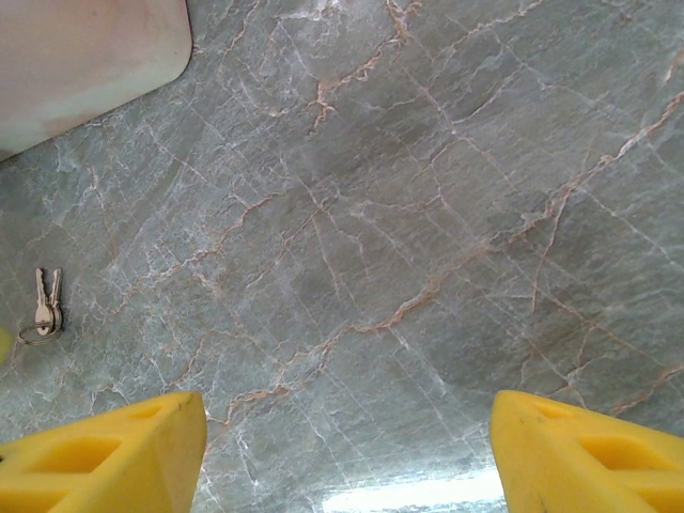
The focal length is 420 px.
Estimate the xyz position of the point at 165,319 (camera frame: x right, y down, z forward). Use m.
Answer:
(-0.070, 0.026, 0.161)

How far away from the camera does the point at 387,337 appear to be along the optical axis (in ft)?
0.411

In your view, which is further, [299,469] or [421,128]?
[299,469]

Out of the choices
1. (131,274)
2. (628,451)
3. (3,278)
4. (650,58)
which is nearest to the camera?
(628,451)

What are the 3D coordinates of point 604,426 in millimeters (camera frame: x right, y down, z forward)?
(45, 31, 73)

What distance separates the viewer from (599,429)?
0.072 meters

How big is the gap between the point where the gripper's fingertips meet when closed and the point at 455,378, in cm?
3.9

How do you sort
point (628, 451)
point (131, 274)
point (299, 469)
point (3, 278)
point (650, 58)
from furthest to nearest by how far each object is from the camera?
point (3, 278)
point (131, 274)
point (299, 469)
point (650, 58)
point (628, 451)

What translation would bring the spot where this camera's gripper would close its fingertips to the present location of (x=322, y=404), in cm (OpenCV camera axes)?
(-0.8, 1.4, 4.2)

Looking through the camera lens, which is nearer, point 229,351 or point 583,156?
point 583,156

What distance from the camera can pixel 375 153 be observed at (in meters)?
0.124

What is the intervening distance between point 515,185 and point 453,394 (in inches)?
2.37

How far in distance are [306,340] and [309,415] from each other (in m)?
0.025

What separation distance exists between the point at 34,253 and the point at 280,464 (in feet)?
0.497

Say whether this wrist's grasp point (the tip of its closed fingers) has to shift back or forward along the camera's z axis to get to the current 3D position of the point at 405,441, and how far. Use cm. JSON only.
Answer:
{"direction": "forward", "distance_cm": 3.1}

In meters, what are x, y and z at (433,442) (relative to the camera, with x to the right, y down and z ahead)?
(0.025, 0.055, 0.121)

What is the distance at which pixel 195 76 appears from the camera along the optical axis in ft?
0.493

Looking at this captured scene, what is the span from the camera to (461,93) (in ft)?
0.372

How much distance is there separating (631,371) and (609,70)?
7.3cm

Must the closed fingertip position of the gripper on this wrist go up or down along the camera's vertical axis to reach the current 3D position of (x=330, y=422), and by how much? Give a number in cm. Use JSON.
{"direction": "down", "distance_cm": 1.9}

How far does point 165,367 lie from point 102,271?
0.165 feet

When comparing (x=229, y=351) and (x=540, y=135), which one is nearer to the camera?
(x=540, y=135)

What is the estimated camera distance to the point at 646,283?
0.322 feet

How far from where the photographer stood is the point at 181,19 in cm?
14.5

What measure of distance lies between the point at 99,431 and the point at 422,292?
0.083m

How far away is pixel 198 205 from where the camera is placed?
0.499 ft

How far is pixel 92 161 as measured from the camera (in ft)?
0.573
